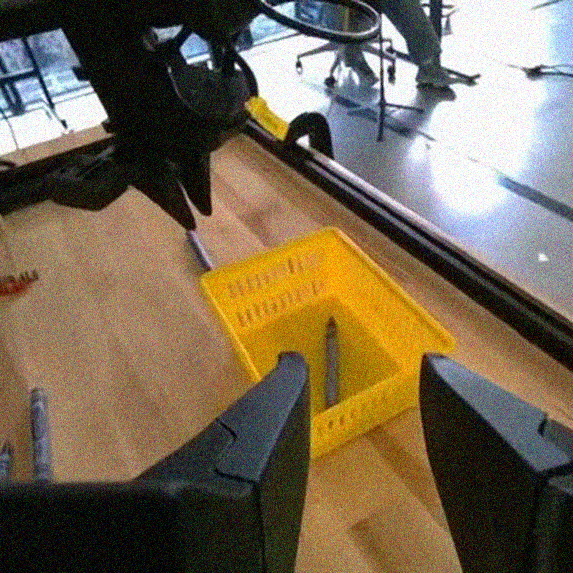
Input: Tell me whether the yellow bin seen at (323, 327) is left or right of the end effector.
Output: Left.
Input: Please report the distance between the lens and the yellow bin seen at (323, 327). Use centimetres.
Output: 39.6 centimeters.
